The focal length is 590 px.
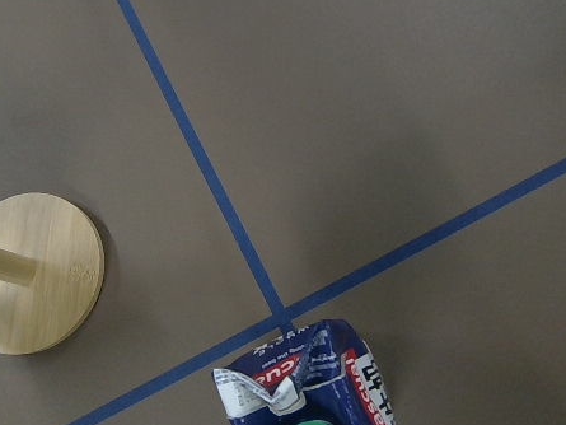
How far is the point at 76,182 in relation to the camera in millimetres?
494

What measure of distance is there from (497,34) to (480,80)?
43 millimetres

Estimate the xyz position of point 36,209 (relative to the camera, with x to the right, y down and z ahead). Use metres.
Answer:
(-0.202, -0.003, 0.480)

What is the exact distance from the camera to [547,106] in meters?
0.459

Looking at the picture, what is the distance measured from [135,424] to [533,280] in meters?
0.309

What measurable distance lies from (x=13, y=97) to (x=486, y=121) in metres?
0.406

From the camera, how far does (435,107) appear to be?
0.470 meters

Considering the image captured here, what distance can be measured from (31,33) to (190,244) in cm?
25.7

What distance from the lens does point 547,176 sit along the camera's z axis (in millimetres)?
446

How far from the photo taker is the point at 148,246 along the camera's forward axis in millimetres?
473

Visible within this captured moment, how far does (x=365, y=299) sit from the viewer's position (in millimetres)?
441

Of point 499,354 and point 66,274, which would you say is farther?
point 66,274

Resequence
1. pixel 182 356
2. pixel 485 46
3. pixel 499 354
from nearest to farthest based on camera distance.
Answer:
1. pixel 499 354
2. pixel 182 356
3. pixel 485 46

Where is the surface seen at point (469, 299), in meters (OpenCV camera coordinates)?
(0.135, 0.063, 0.432)

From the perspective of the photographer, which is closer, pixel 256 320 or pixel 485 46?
pixel 256 320

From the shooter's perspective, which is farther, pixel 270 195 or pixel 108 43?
pixel 108 43

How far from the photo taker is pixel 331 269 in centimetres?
45.0

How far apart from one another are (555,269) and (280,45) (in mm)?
279

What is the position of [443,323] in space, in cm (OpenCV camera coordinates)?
(11.5, 8.0, 43.1)

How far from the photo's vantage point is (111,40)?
524 millimetres

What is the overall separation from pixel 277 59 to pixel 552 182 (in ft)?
0.781

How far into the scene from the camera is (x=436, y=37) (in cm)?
48.4

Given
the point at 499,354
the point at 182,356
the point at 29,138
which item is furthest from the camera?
the point at 29,138
